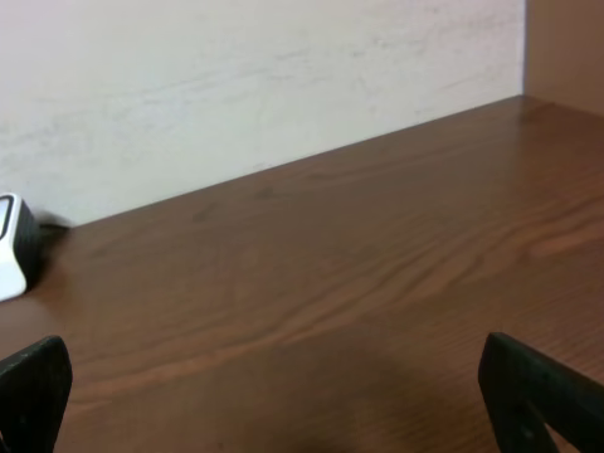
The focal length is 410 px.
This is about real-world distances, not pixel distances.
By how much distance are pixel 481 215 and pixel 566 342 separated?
0.526 ft

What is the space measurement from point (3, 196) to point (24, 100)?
0.124 m

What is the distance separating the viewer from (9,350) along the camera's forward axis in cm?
36.4

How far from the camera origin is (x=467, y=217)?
0.412 m

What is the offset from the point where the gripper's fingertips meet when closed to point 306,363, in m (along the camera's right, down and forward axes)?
(0.010, 0.064, 0.202)

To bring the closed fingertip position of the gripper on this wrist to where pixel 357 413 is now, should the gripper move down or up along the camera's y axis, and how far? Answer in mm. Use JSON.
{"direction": "down", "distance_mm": 82}

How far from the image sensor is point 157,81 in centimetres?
51.1

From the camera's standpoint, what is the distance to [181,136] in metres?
0.551

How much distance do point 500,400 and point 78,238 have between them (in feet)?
1.845

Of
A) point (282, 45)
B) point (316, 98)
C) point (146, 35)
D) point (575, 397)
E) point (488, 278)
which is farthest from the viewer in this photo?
point (316, 98)

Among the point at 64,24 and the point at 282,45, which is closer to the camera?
the point at 64,24

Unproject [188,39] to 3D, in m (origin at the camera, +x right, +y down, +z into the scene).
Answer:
(-0.143, -0.235, 0.500)

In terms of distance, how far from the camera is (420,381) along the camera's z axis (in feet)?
0.879

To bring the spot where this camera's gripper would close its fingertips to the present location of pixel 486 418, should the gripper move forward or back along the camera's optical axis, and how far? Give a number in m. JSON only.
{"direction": "forward", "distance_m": 0.147}

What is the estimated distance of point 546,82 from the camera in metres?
0.614

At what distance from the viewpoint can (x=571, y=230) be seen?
14.42 inches

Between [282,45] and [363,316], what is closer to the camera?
[363,316]

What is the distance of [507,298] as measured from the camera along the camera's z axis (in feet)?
1.031

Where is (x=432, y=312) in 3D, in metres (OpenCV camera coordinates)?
(0.097, 0.065, 0.316)

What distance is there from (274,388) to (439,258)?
0.183 m

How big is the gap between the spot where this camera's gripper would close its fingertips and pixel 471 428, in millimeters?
194

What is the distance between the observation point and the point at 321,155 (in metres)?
0.611

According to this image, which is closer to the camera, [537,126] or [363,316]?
[363,316]

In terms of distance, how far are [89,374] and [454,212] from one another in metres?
0.369

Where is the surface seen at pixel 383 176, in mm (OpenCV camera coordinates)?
(99, -62, 516)

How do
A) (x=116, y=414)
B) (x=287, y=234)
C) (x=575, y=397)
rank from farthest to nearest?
1. (x=287, y=234)
2. (x=116, y=414)
3. (x=575, y=397)

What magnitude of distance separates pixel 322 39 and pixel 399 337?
41.3 centimetres
